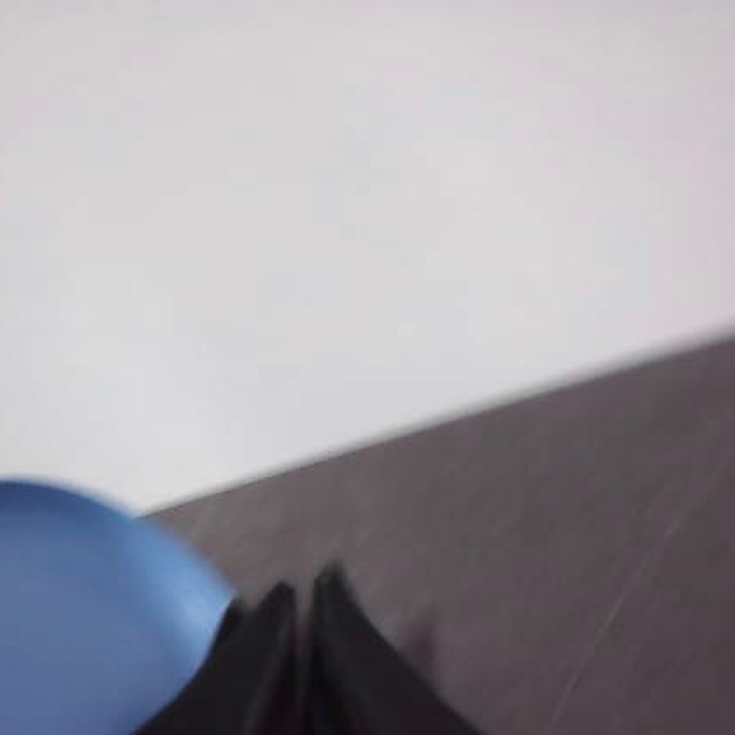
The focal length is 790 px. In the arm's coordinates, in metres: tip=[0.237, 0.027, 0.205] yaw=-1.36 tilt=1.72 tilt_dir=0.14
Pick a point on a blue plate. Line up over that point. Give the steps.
Blue plate: at (32, 641)
Where the gripper would land: below the picture
Error right in the picture ≈ -0.153 m
Error up in the picture ≈ 0.209 m
Picture right, in the arm's axes = (cos(yaw), sin(yaw)) = (cos(-1.36), sin(-1.36)) = (0.209, -0.978)
Picture up, in the arm's axes = (-sin(yaw), cos(yaw)) = (0.978, 0.209)
Move = error right × picture right + error up × picture up = -0.153 × (0.209, -0.978) + 0.209 × (0.978, 0.209) = (0.172, 0.193) m
New position = tip + move = (0.237, 0.027) + (0.172, 0.193) = (0.409, 0.220) m
Length of the move = √(0.172² + 0.193²) = 0.259 m
Already lined up (within 0.02 m)? 0.259 ≥ 0.02, so no
